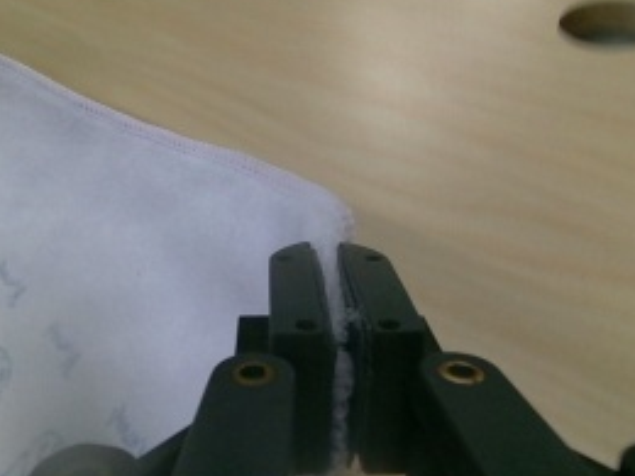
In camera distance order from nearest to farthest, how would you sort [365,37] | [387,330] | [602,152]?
[387,330]
[602,152]
[365,37]

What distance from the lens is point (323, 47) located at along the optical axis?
1.059ft

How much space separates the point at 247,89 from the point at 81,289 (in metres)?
0.168

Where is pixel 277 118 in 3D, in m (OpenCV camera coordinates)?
(-0.022, -0.064, 0.285)

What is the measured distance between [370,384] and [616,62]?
257 mm

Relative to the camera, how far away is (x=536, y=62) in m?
0.279

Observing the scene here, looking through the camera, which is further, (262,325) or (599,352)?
(599,352)

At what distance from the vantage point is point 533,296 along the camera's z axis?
194 mm

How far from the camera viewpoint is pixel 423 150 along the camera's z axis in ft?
0.823

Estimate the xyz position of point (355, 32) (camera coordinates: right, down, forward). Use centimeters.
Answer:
(2.2, -12.4, 32.7)

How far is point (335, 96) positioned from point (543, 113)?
0.334 ft

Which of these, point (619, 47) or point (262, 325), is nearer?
point (262, 325)

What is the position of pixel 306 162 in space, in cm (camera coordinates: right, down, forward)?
(-0.6, -3.6, 25.9)

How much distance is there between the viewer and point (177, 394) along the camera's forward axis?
16.1 centimetres

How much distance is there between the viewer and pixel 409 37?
31.3 centimetres

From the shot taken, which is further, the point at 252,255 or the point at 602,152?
the point at 602,152

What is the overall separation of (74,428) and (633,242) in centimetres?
20.5

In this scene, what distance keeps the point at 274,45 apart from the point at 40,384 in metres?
0.245

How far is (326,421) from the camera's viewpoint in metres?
0.078

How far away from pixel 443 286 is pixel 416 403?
13.5 cm

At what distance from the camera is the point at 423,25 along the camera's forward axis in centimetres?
31.9

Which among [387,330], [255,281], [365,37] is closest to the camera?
[387,330]

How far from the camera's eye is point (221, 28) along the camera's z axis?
1.183 feet
